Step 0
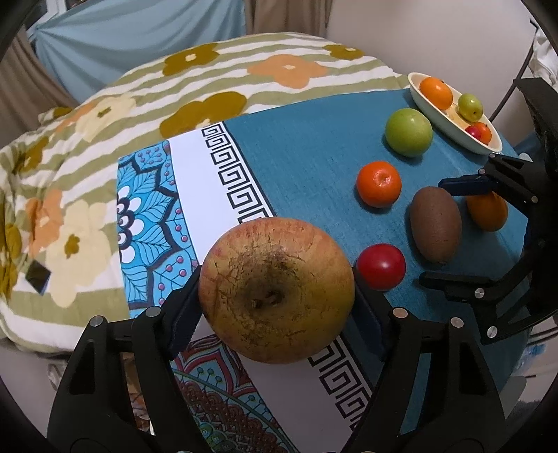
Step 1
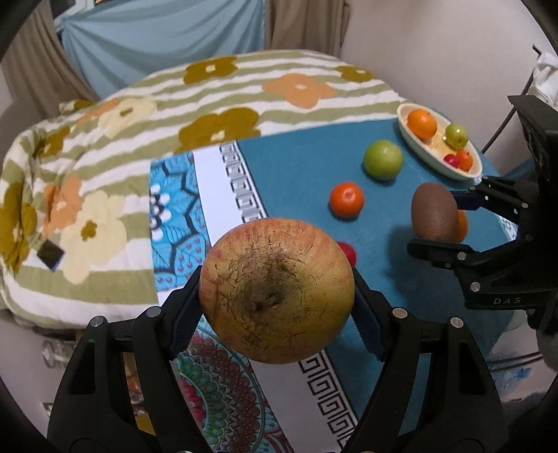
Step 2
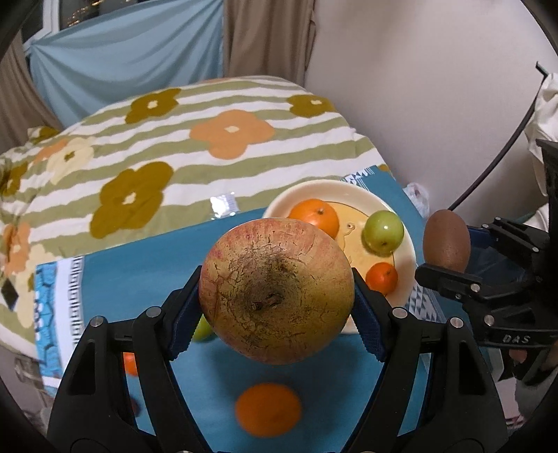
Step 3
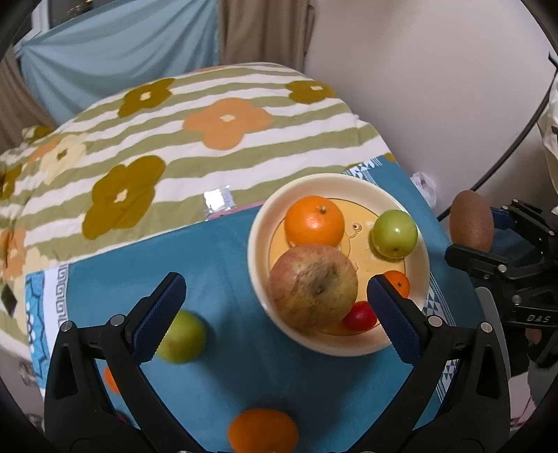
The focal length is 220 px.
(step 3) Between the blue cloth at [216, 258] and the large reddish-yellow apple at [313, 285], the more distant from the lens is the blue cloth.
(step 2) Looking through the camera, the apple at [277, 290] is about 75 millimeters away.
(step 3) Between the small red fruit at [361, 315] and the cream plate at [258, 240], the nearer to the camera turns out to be the small red fruit.
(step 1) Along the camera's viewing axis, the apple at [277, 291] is 75 millimeters out.
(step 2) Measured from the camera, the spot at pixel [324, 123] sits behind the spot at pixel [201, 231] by 488 millimeters.
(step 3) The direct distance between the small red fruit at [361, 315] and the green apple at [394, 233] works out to 88 millimeters.
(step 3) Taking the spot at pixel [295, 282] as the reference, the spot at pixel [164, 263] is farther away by 67 millimeters.
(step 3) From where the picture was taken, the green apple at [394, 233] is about 195 millimeters away.
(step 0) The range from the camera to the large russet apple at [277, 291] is 76 millimeters.
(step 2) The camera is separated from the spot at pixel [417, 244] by 278 millimeters.
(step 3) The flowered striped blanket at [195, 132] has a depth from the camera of 594 millimeters.
